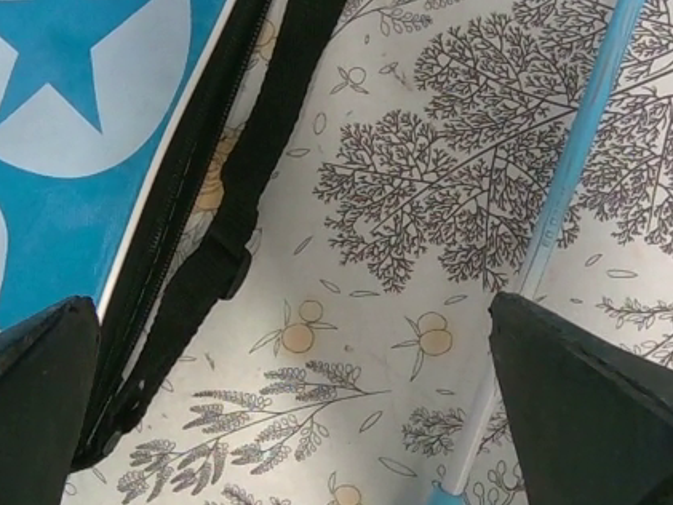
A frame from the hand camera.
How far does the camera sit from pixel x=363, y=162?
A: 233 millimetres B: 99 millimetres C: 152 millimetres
A: 233 millimetres

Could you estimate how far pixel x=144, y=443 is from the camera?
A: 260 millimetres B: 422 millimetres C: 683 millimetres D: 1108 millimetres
A: 260 millimetres

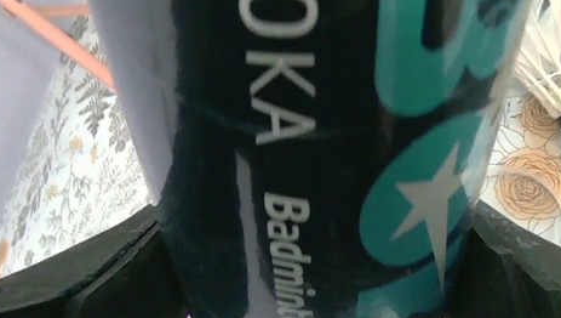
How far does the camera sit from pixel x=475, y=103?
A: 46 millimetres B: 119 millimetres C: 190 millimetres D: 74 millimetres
D: 74 millimetres

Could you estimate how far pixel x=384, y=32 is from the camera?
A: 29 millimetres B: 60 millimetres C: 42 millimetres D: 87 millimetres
B: 60 millimetres

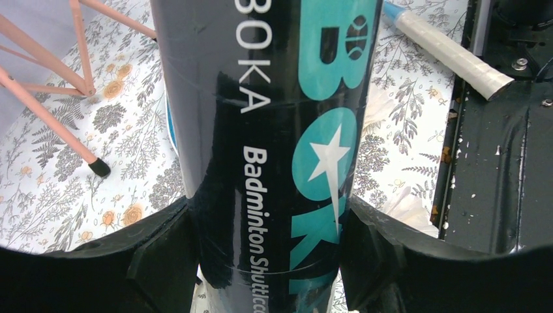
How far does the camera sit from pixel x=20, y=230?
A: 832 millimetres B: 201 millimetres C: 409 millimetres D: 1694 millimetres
C: 409 millimetres

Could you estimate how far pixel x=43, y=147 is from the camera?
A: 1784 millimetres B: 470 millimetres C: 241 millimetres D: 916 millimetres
B: 470 millimetres

